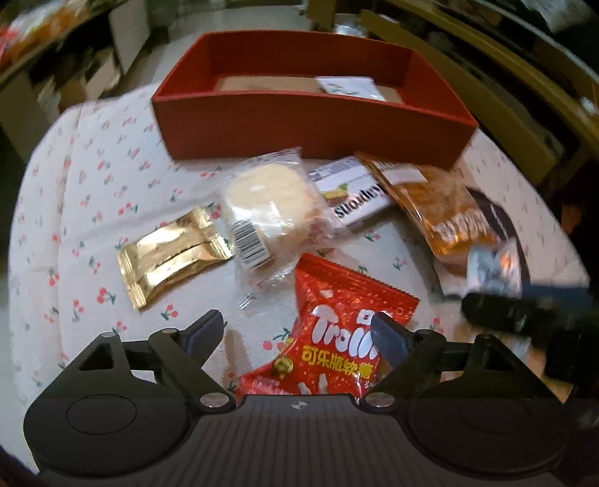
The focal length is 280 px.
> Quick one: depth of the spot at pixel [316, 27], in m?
around 1.198 meters
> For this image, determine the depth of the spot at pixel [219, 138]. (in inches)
around 8.4 inches
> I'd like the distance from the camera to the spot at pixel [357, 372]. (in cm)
around 13.2 centimeters
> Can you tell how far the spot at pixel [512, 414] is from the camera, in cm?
around 4.2 centimeters
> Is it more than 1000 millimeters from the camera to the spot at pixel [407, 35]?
no
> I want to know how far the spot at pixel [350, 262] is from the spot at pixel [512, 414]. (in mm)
around 160 millimeters
